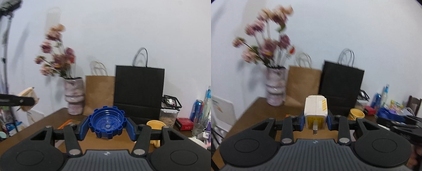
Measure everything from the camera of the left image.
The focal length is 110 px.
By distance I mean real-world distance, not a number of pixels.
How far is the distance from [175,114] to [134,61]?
37.4 cm

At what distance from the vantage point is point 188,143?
0.163 ft

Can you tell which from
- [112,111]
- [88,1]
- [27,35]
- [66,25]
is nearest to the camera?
[112,111]

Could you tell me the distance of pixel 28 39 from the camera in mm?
935

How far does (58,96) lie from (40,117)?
17.28 inches

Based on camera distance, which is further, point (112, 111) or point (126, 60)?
point (126, 60)

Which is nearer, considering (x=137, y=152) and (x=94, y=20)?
(x=137, y=152)

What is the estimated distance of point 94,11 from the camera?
648 millimetres

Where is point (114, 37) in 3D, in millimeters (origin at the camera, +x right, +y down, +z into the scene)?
(54, -297, 639)

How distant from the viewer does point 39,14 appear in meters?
0.83

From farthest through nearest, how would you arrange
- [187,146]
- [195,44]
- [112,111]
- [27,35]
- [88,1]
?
[27,35] → [88,1] → [195,44] → [112,111] → [187,146]

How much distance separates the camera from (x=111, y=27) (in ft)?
2.08

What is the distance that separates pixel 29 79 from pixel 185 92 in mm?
1412

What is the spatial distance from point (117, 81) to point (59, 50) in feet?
1.78

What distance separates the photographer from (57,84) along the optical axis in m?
0.86

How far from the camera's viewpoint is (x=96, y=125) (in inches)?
5.22

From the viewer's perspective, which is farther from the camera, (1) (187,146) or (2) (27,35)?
(2) (27,35)

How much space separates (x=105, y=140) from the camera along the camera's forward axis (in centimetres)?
44.9

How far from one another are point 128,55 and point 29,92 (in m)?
0.56

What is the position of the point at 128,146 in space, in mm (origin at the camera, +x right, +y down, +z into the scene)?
(98, 255, 408)

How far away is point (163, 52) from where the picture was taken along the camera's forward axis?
0.55 metres

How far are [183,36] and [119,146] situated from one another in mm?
690

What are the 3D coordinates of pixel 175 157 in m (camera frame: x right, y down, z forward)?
(0.038, 0.038, 0.041)
